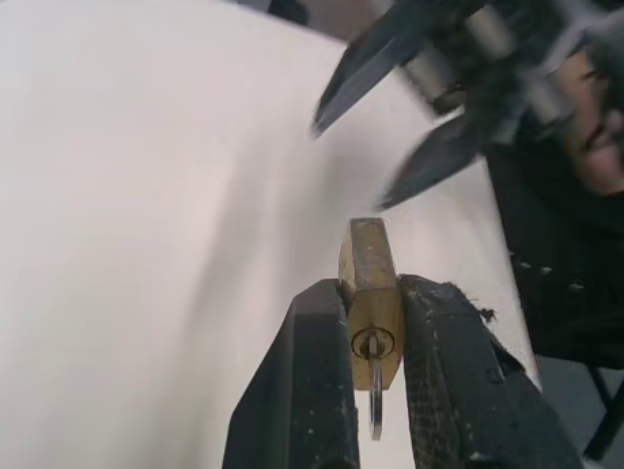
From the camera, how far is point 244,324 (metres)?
0.238 m.
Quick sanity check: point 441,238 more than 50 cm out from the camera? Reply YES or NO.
NO.
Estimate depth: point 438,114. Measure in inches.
8.1 in.
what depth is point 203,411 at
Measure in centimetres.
20.2 cm.
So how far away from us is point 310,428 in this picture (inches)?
2.4 in.
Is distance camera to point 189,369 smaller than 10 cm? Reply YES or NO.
NO.
